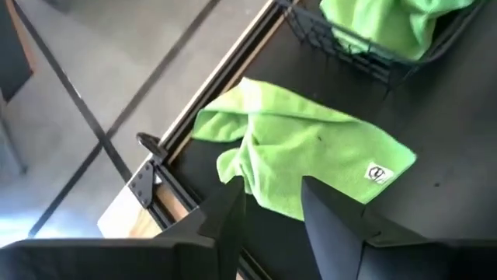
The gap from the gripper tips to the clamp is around 37 cm.
